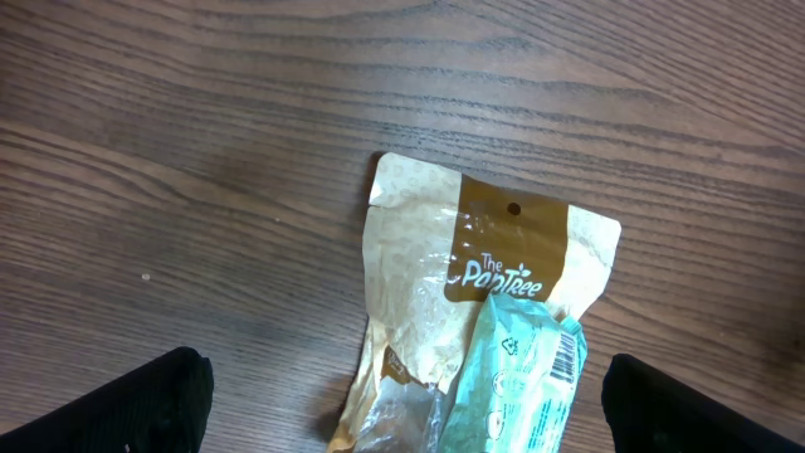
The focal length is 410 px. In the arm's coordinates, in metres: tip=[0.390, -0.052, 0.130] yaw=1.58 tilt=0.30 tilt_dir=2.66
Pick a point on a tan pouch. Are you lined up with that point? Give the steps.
Tan pouch: pixel (468, 238)
Going straight down, the gripper lands at: (370, 254)
Offset right in the picture: about 0.048 m
Offset up in the picture: about 0.008 m
Picture right, in the arm's axes = (cos(yaw), sin(yaw)) = (cos(1.58), sin(1.58)) = (-0.009, 1.000)
Picture up, in the arm's axes = (-sin(yaw), cos(yaw)) = (-1.000, -0.009)
Move = offset right * picture right + offset up * picture up = 0.048 * (-0.009, 1.000) + 0.008 * (-1.000, -0.009) = (-0.008, 0.048) m
New position = tip + move = (0.390, -0.052) + (-0.008, 0.048) = (0.382, -0.004) m
Length of the move = sqrt((-0.008)^2 + 0.048^2) = 0.049 m
Lined up (within 0.02 m)? 0.049 >= 0.02, so no
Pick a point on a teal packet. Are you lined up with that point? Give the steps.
Teal packet: pixel (521, 371)
Going straight down, the gripper lands at: (370, 254)
Offset right in the picture: about 0.072 m
Offset up in the picture: about -0.056 m
Picture right, in the arm's axes = (cos(yaw), sin(yaw)) = (cos(1.58), sin(1.58)) = (-0.009, 1.000)
Picture up, in the arm's axes = (-sin(yaw), cos(yaw)) = (-1.000, -0.009)
Move = offset right * picture right + offset up * picture up = 0.072 * (-0.009, 1.000) + (-0.056) * (-1.000, -0.009) = (0.055, 0.073) m
New position = tip + move = (0.390, -0.052) + (0.055, 0.073) = (0.445, 0.021) m
Length of the move = sqrt(0.055^2 + 0.073^2) = 0.091 m
Lined up (within 0.02 m)? 0.091 >= 0.02, so no
